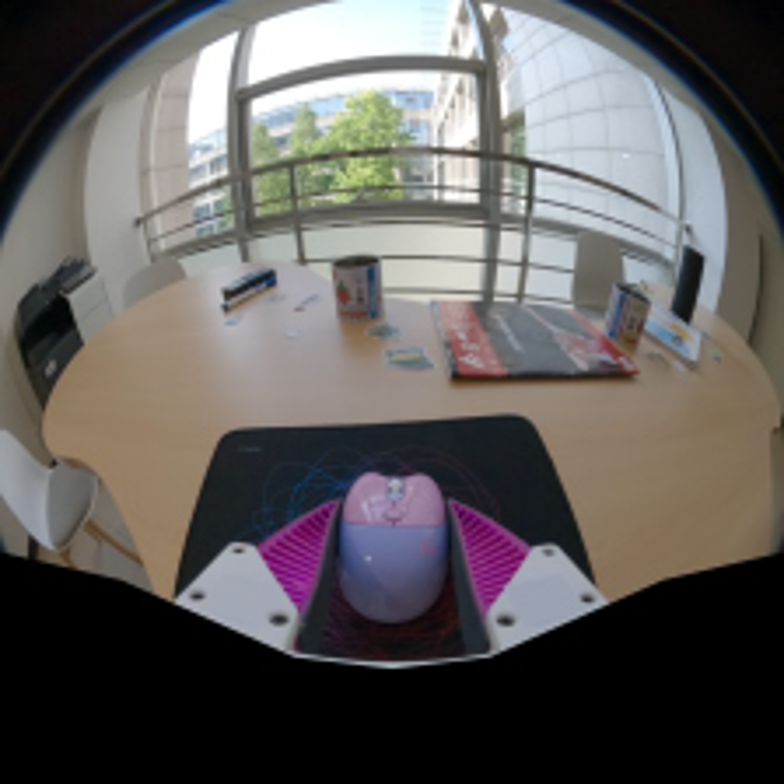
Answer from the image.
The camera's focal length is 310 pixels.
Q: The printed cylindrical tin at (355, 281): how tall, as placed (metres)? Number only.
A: 0.082
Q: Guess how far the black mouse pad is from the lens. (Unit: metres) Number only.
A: 0.226
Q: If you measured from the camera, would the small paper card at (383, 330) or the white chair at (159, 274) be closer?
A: small paper card
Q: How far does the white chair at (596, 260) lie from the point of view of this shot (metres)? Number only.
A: 1.090
